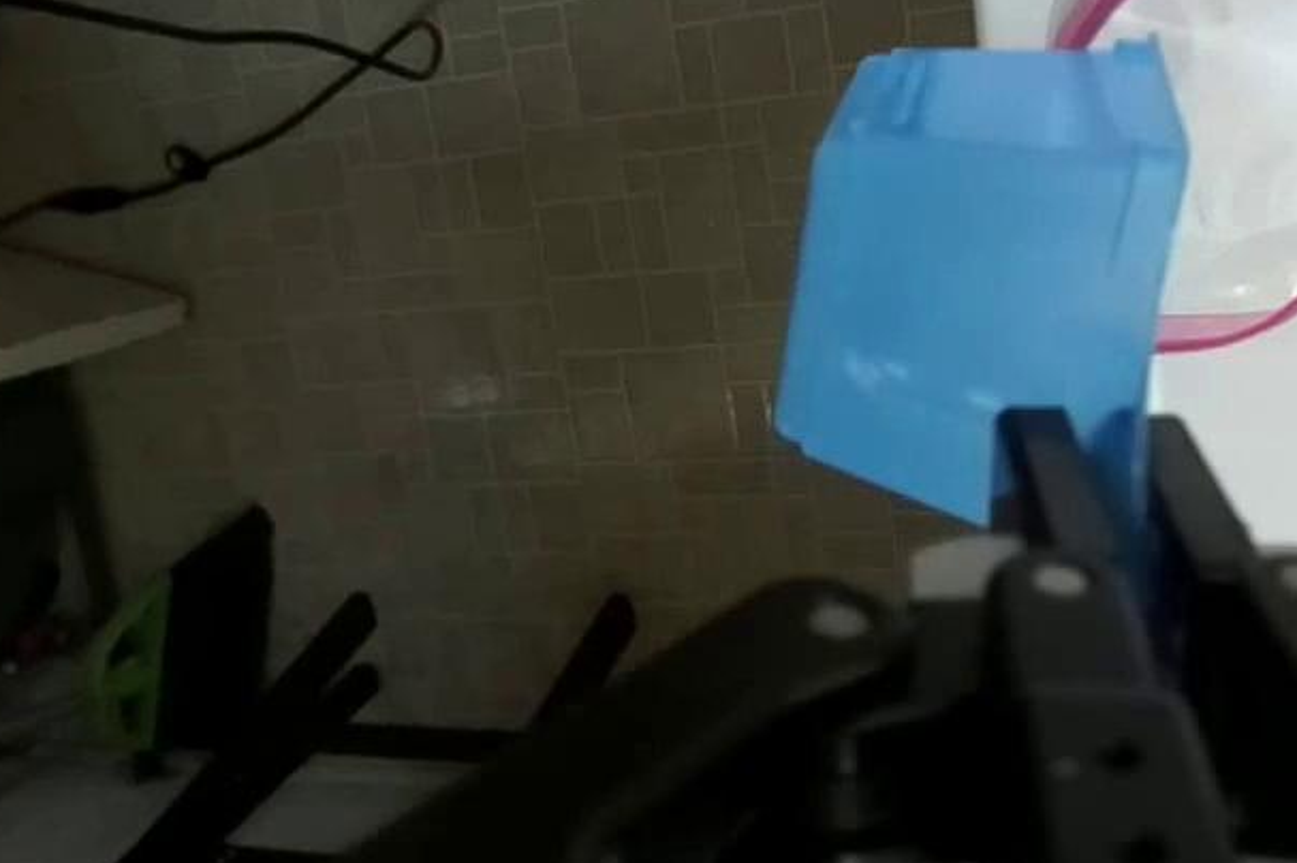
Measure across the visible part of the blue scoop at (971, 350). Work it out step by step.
Real size ≈ 5.2 cm
Endpoints: (947, 516), (1015, 51)
Apparent size = sqrt((1015 - 947)^2 + (516 - 51)^2) = 470 px
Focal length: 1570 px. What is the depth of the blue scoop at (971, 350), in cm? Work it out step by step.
Depth = focal length * real size / apparent size = 1570 * 5.2 / 470 = 17.4 cm
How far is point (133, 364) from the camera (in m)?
1.74
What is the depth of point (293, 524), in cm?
171.3
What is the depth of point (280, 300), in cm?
164.6
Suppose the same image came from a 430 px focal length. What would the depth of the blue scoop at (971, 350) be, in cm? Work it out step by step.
Depth = focal length * real size / apparent size = 430 * 5.2 / 470 = 4.8 cm
